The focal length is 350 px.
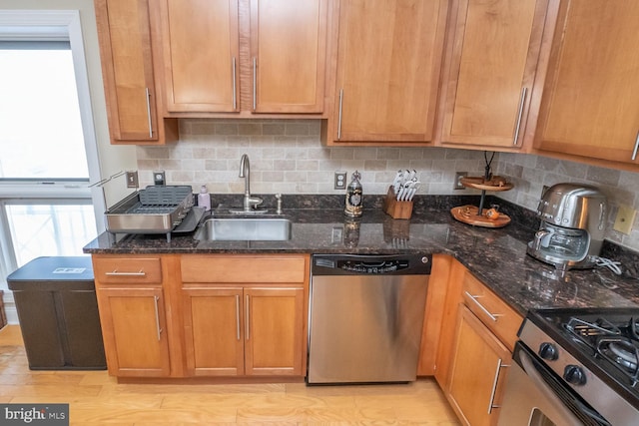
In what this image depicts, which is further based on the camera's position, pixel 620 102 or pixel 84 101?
pixel 84 101

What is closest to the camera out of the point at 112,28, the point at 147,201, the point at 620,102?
the point at 620,102

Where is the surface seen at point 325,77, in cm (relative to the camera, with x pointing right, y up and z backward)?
(3, 70, -179)

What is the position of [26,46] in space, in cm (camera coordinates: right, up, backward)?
(-179, 102, -212)

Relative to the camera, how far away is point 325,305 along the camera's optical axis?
5.80ft

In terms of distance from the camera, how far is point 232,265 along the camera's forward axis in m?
1.72

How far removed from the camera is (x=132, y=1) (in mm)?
1638

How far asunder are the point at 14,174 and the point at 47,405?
1482 millimetres

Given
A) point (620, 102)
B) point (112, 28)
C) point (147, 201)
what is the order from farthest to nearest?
point (147, 201) → point (112, 28) → point (620, 102)

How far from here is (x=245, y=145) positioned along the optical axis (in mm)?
2184

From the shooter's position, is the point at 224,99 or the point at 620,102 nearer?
the point at 620,102

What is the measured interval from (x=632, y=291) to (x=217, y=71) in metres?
2.04

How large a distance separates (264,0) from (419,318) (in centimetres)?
178

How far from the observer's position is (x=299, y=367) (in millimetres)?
1923

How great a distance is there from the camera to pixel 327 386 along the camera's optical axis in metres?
2.01

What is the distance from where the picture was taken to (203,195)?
2170 millimetres

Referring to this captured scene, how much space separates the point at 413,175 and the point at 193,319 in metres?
1.49

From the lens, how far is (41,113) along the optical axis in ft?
7.27

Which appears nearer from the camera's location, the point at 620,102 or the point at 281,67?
the point at 620,102

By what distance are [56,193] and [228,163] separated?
1177mm

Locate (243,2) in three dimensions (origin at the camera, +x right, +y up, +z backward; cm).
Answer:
(-36, 101, -166)

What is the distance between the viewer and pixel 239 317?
180 centimetres

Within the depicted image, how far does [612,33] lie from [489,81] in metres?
0.51
